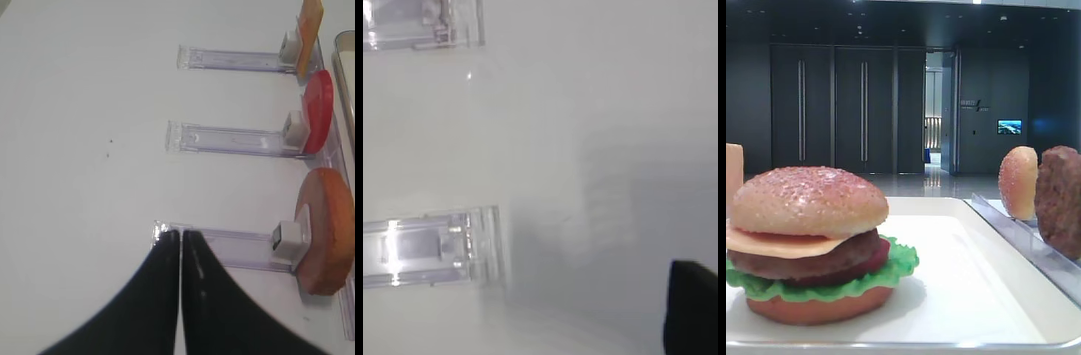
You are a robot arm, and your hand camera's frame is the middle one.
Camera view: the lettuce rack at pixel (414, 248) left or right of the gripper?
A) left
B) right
A
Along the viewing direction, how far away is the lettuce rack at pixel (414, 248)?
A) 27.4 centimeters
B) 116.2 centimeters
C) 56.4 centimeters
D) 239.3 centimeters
A
